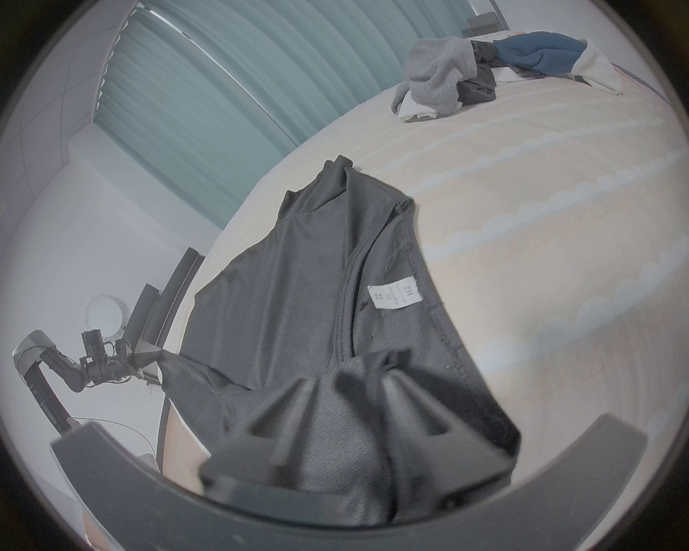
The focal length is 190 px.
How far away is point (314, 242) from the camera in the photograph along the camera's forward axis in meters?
0.21

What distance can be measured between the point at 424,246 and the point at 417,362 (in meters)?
0.08

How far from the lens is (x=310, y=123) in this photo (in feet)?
3.84

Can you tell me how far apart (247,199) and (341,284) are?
1.26 metres

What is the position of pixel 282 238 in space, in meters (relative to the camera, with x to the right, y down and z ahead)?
(-0.088, -0.054, 0.254)

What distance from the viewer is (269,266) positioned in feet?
0.82

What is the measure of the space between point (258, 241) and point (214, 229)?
8.128ft

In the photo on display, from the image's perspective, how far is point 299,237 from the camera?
0.785 feet

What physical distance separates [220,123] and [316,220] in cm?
185.0

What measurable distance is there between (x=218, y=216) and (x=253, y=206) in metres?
1.95

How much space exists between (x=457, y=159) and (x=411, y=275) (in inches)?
5.71

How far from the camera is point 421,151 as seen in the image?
198 millimetres

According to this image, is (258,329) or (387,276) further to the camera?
(258,329)

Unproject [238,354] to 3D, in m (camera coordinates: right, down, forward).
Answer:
(-0.123, 0.092, 0.189)

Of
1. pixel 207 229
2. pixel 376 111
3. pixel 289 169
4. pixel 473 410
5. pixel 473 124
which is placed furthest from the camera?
pixel 207 229

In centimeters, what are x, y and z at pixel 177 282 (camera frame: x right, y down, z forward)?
(-185.6, 7.1, 162.4)

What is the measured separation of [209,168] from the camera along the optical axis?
1502 millimetres

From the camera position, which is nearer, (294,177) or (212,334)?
(212,334)

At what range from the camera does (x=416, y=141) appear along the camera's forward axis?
0.22 meters

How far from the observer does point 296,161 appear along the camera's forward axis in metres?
0.69

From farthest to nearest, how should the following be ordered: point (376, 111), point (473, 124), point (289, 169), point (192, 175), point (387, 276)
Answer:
1. point (192, 175)
2. point (289, 169)
3. point (376, 111)
4. point (473, 124)
5. point (387, 276)

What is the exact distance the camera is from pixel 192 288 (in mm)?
681
